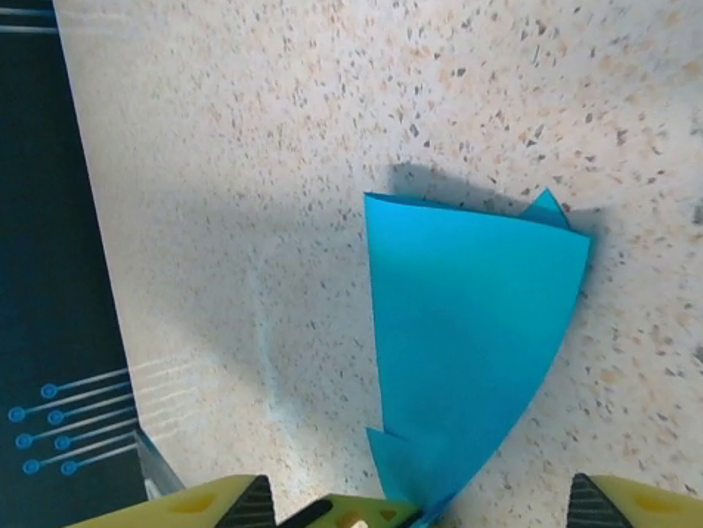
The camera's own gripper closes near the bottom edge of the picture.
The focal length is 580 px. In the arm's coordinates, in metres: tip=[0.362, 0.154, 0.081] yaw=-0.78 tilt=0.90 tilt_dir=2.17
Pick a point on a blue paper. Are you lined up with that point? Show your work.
Blue paper: at (474, 290)
Going straight down, the gripper lands at: (664, 372)
Gap right in the picture ≈ -0.064 m
Gap up in the picture ≈ 0.006 m
Picture right, in the arm's axes = (cos(yaw), sin(yaw)) = (cos(-0.78), sin(-0.78)) = (0.711, -0.703)
Picture up, in the arm's axes = (-sin(yaw), cos(yaw)) = (0.703, 0.711)
Move = gap right · picture right + gap up · picture up = -0.064 · (0.711, -0.703) + 0.006 · (0.703, 0.711) = (-0.041, 0.049) m
Target = tip + move = (0.362, 0.154) + (-0.041, 0.049) = (0.321, 0.203) m
Length of the move = √((-0.041)² + 0.049²) = 0.064 m
Lined up (within 0.02 m)? 0.064 ≥ 0.02, so no
